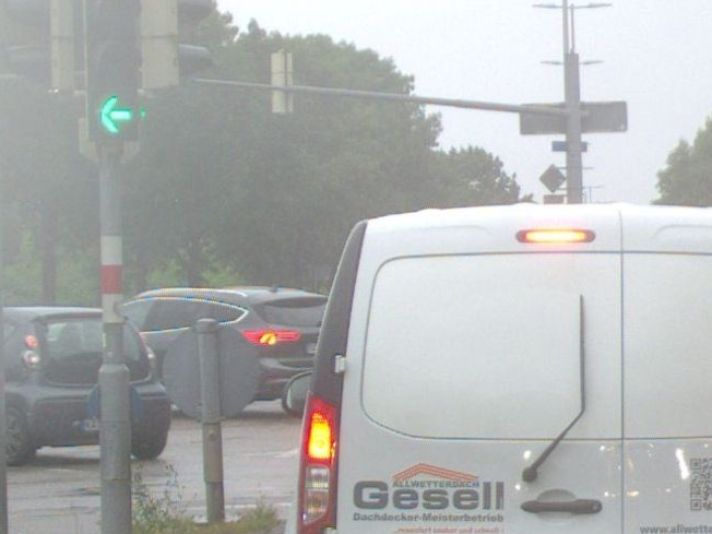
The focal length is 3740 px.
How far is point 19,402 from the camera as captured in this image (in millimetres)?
15956

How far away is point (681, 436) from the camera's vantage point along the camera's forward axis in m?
10.6

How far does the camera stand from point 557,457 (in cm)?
1058

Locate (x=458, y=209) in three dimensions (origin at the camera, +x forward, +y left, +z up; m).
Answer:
(10.64, -0.29, 0.16)

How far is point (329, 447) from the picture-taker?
12.3 m

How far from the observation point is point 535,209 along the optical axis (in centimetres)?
1061

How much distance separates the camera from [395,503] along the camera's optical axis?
1066 centimetres

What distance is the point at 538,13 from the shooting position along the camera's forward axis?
1059 centimetres

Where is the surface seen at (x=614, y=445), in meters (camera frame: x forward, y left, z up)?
(10.57, -0.73, -0.50)

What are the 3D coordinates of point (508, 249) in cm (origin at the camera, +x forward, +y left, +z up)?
(1070, -44, 5)

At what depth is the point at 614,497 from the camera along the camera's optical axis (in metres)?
10.6

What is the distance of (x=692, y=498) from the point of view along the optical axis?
1059 cm

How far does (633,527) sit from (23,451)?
609 centimetres
